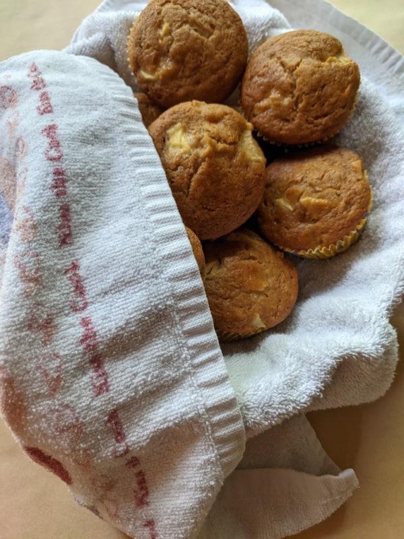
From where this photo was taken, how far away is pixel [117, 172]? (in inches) ~11.3 inches.
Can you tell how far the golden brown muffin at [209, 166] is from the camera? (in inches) ~12.4 inches.
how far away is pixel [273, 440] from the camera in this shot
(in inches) ~12.7 inches.
